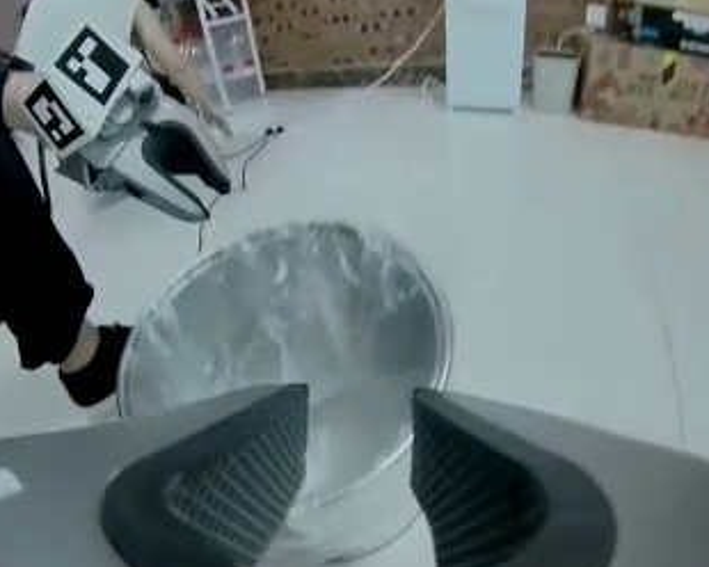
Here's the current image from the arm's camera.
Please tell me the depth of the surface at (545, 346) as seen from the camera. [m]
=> I'd say 0.528 metres.
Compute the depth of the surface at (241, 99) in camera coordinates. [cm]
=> Close to 187.2 centimetres.
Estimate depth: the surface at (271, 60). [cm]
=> Roughly 185.4 centimetres from the viewpoint.
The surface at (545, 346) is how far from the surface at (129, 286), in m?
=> Around 0.909 metres, point to point.
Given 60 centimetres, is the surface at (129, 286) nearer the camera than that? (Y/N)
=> N
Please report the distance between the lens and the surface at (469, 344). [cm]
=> That's 55.8 centimetres.
